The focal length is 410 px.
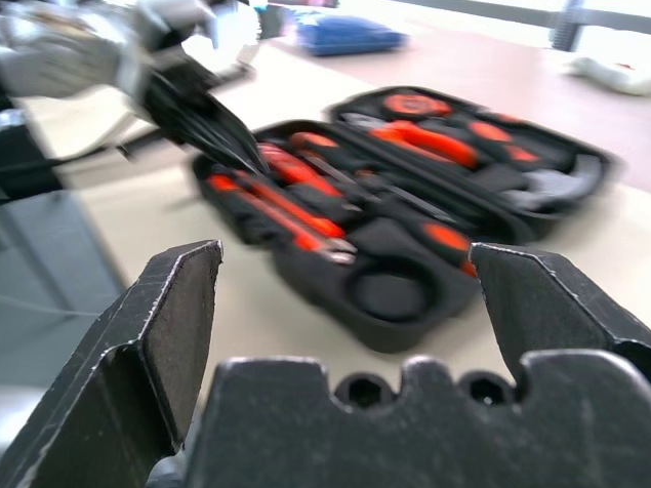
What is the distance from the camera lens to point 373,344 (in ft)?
0.730

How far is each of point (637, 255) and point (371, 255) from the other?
0.644 ft

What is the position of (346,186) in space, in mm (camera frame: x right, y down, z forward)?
(16, -46, 320)

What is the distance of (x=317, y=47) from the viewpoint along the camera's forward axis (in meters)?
0.640

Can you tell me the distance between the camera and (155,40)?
280 mm

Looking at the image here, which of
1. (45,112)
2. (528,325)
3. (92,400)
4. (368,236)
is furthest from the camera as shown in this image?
(45,112)

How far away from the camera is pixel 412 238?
272 millimetres

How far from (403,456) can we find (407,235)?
239mm

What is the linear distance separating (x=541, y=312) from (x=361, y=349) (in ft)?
0.529

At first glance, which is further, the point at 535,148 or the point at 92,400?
the point at 535,148

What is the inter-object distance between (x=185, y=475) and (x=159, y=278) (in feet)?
0.120

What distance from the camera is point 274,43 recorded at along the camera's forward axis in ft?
2.488

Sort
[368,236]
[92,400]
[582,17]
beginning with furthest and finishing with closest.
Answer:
[582,17] → [368,236] → [92,400]

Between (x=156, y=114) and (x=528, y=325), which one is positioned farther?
(x=156, y=114)

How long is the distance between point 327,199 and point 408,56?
49.7cm

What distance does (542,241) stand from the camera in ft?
0.983

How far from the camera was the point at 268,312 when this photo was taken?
248 mm

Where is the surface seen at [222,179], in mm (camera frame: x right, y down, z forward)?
(-82, -52, 324)

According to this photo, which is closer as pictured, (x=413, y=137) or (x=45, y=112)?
(x=413, y=137)

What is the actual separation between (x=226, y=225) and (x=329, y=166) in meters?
0.100

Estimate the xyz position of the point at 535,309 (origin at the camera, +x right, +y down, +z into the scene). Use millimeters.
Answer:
(40, 12, 76)

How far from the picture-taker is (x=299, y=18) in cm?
66.9

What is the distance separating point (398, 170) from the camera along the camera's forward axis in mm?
333
